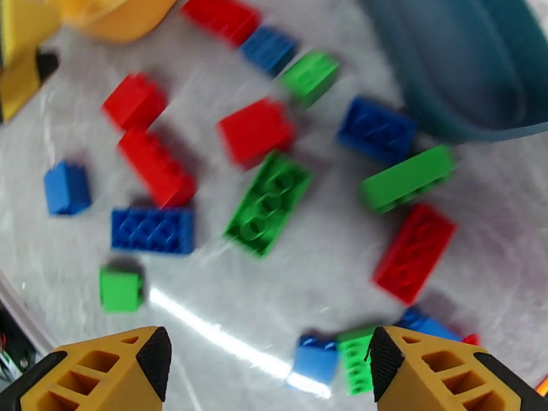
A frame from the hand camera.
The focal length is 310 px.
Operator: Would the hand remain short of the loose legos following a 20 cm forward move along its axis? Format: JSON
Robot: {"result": false}
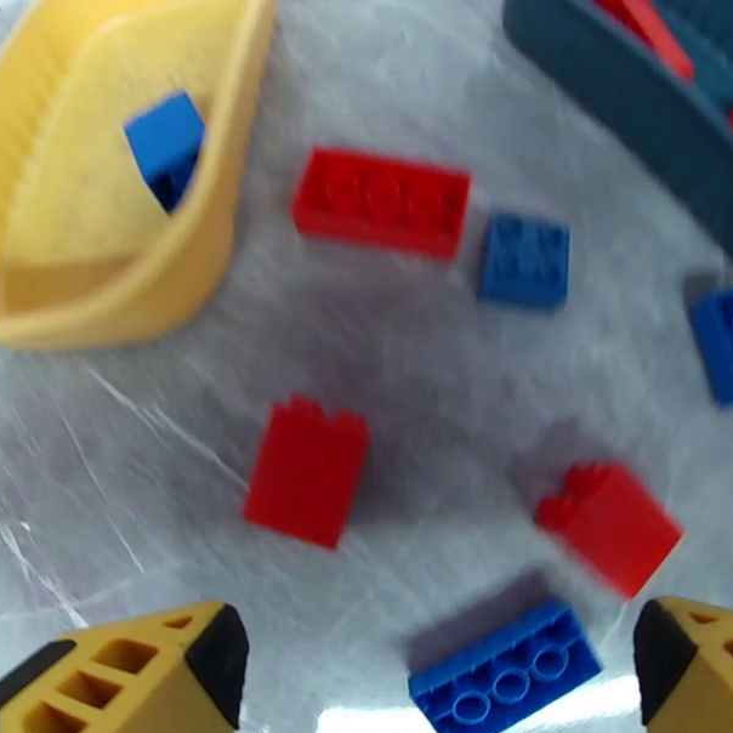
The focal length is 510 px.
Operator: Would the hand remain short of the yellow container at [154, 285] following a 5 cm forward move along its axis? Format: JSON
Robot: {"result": true}
